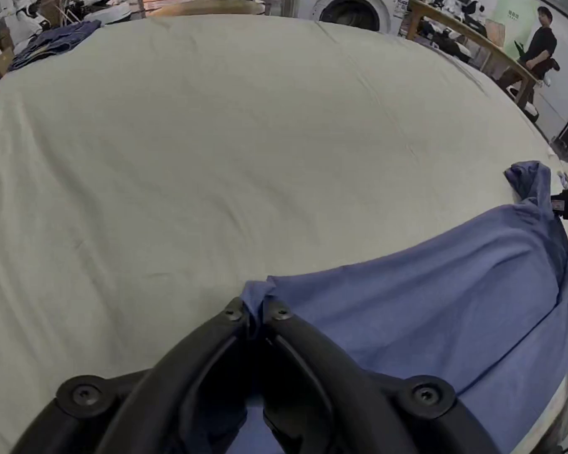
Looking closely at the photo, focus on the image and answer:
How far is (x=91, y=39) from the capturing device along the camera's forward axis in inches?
13.77

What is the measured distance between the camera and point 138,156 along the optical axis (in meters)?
0.197

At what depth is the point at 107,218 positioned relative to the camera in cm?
16.3

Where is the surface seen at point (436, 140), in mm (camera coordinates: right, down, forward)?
(233, -119, 297)

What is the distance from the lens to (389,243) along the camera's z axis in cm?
20.1

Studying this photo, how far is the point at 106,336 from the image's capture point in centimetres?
12.6

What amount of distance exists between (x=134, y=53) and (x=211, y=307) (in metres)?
0.477

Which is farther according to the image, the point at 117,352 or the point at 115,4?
the point at 115,4

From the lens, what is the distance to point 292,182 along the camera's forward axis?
0.213 m

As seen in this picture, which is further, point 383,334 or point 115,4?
point 115,4

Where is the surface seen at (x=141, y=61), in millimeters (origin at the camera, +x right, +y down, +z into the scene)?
(-244, -285, 292)

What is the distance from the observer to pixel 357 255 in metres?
0.190

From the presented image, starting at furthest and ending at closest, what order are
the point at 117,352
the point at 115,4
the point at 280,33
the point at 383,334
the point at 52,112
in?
the point at 115,4, the point at 280,33, the point at 52,112, the point at 383,334, the point at 117,352

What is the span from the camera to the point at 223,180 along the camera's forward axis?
201 millimetres

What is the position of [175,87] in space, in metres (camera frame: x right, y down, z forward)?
(-0.144, -0.187, 0.260)

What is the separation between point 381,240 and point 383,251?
10 mm

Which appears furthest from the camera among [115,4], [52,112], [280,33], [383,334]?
[115,4]

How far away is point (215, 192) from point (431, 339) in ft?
0.728

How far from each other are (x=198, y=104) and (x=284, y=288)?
0.764 feet

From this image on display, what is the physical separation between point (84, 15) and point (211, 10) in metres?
2.732

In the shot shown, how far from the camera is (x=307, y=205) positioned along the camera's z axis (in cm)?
20.4

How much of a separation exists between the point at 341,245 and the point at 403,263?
0.057 metres
